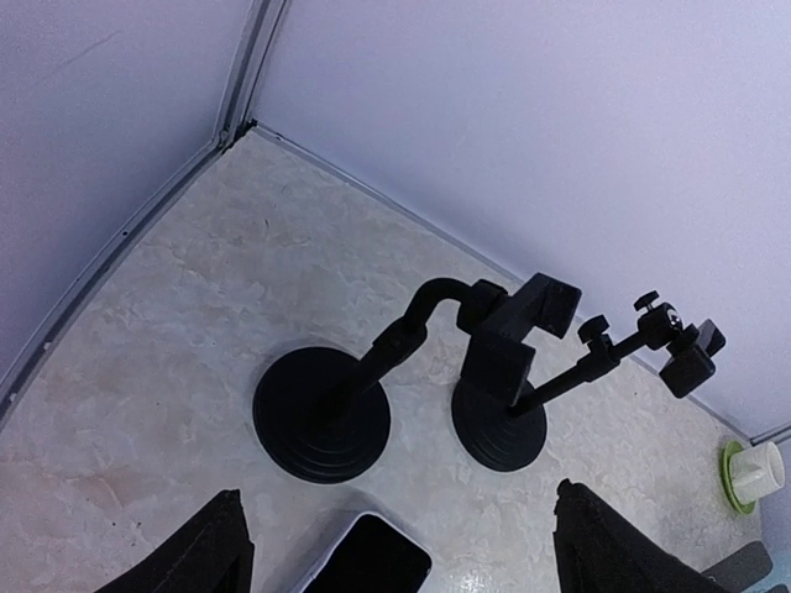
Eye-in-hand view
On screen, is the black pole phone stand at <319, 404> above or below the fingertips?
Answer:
above
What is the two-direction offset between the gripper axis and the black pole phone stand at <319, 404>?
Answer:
left by 6cm; down by 13cm
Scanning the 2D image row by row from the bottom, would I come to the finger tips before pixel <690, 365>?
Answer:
yes
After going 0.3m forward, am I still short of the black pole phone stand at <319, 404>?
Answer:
no
